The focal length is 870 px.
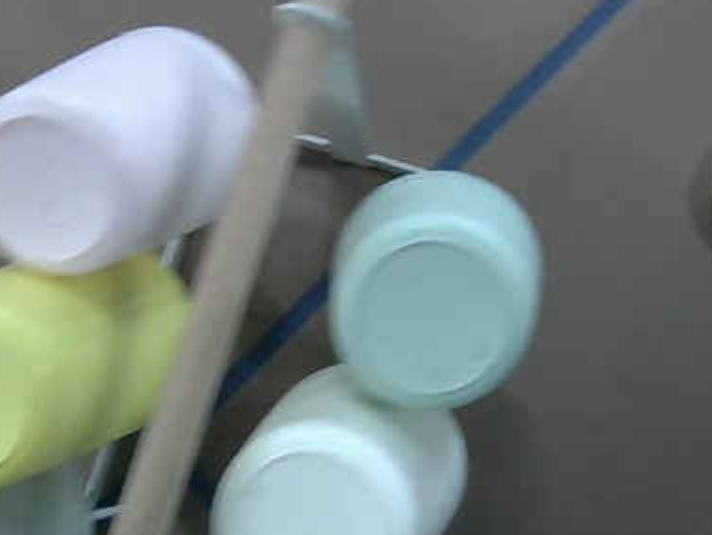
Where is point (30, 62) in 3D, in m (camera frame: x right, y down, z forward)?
(-0.155, -0.098, 0.425)

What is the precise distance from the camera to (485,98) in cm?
41.0

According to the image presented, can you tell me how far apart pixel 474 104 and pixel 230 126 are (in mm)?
148

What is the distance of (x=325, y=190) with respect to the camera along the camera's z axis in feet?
1.345

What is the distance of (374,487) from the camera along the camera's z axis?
0.246 metres

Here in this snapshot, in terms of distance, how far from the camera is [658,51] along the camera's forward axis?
0.409 metres

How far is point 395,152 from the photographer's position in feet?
1.344

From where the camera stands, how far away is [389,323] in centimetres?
24.9

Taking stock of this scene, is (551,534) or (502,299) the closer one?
(502,299)

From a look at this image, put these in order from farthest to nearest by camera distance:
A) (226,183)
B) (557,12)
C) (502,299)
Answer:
1. (557,12)
2. (226,183)
3. (502,299)

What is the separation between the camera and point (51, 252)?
0.875 ft

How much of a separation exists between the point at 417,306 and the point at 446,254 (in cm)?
1.7

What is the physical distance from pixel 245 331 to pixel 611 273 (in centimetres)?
17.1

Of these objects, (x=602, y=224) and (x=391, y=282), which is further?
(x=602, y=224)

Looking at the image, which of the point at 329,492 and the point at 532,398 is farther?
the point at 532,398

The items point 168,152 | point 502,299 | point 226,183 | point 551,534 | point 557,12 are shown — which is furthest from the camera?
point 557,12

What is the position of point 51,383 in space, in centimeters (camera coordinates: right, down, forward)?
(-8.9, 3.4, 25.9)

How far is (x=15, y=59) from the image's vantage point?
425mm

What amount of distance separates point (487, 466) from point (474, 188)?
0.568 feet

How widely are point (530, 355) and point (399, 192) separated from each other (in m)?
0.160

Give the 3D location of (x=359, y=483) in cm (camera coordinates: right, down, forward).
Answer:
(0.1, 6.1, 24.6)

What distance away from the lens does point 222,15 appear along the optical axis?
42.2 cm

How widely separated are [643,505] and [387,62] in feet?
0.775
